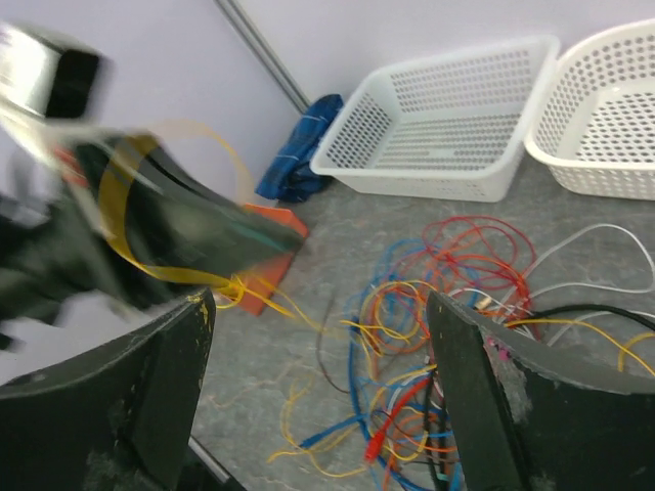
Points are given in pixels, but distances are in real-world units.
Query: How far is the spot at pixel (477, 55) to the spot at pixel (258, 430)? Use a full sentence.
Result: The vector from the spot at pixel (477, 55) to the spot at pixel (258, 430) has a length of 66.4 centimetres.
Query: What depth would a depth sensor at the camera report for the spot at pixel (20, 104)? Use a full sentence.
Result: The spot at pixel (20, 104) sits 20.7 centimetres from the camera.
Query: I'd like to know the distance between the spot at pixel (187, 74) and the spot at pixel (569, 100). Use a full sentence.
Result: The distance of the spot at pixel (187, 74) from the spot at pixel (569, 100) is about 68.0 centimetres.
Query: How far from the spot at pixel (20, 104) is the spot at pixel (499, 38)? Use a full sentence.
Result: The vector from the spot at pixel (499, 38) to the spot at pixel (20, 104) has a length of 63.6 centimetres.
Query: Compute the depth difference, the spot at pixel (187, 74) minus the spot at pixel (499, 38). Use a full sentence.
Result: The camera's distance to the spot at pixel (187, 74) is greater than its distance to the spot at pixel (499, 38) by 18.9 centimetres.
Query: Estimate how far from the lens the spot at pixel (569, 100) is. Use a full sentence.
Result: The z-distance from the camera to the spot at pixel (569, 100) is 55.1 centimetres.
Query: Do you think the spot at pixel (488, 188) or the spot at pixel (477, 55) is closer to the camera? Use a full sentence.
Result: Between the spot at pixel (488, 188) and the spot at pixel (477, 55), the one closer to the camera is the spot at pixel (488, 188).
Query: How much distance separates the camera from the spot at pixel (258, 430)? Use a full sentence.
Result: In this image, the depth of the spot at pixel (258, 430) is roughly 57.9 centimetres.
